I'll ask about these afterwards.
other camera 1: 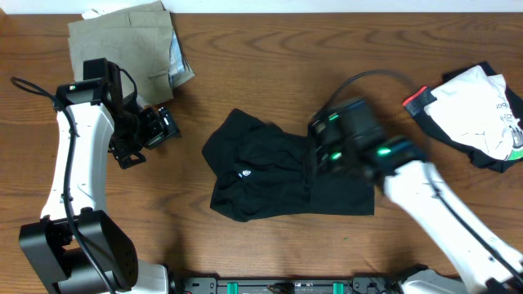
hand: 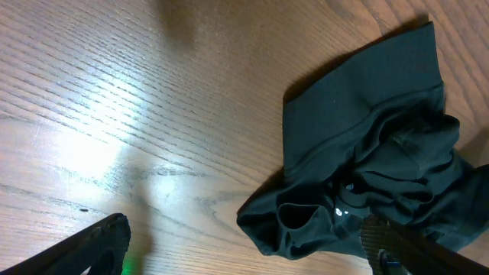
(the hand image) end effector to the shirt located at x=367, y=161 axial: 6.3 inches
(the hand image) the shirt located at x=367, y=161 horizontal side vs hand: Right
